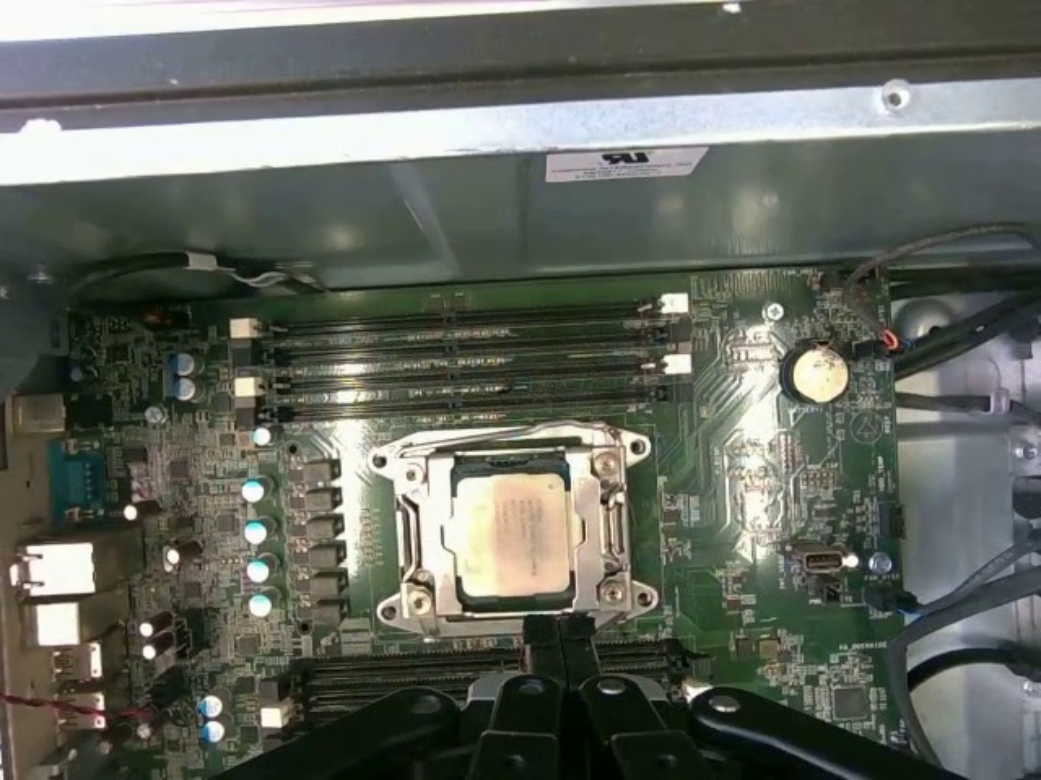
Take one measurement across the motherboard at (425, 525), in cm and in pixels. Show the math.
Actual span ≈ 27.9 cm
Opposite edges: (140, 540), (898, 502)
Apparent span = sqrt((898 - 140)^2 + (540 - 502)^2) = 759 px
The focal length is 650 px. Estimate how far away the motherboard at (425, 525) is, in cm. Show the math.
Depth = focal length * actual span / apparent span = 650 * 27.9 / 759 = 23.9 cm
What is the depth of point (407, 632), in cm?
23.7
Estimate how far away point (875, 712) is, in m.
0.237
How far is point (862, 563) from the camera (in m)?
0.236
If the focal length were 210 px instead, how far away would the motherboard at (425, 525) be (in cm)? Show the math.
Depth = focal length * actual span / apparent span = 210 * 27.9 / 759 = 7.7 cm
